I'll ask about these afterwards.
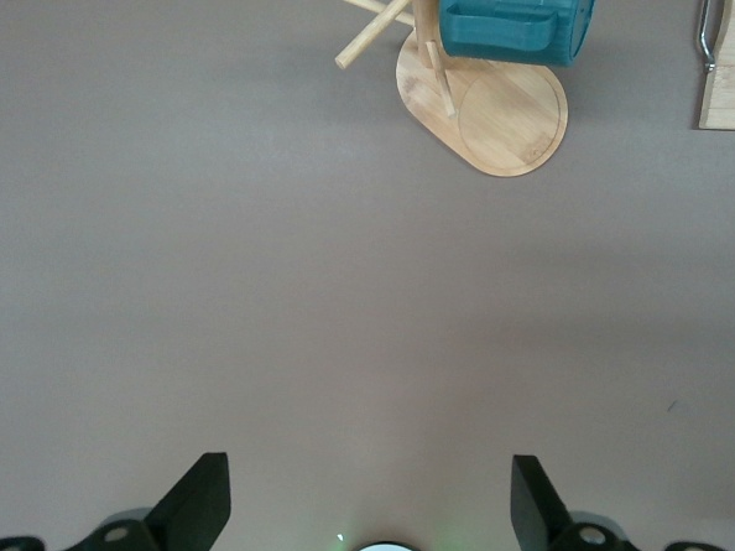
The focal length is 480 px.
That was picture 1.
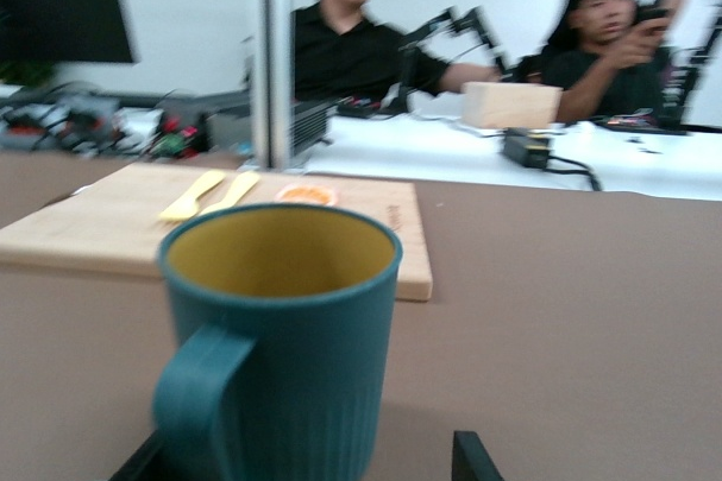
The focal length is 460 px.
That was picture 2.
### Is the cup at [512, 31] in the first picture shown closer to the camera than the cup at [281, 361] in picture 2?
No.

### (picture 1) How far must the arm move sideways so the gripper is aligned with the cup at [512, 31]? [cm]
Right: 8.5 centimetres.

